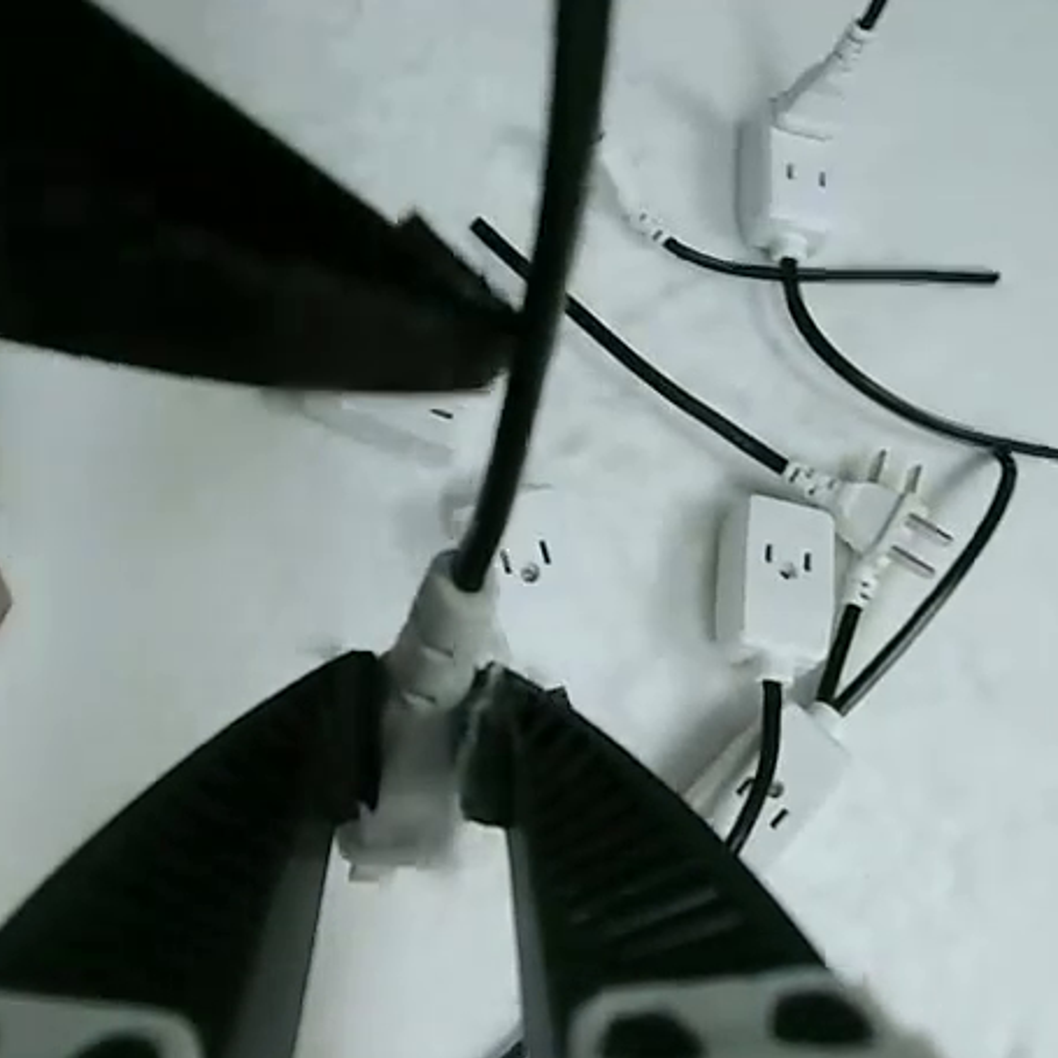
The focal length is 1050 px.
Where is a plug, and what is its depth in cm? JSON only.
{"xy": [775, 559], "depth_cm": 30.9}
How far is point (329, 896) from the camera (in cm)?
27.6
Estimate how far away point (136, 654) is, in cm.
28.6
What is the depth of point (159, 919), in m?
0.09
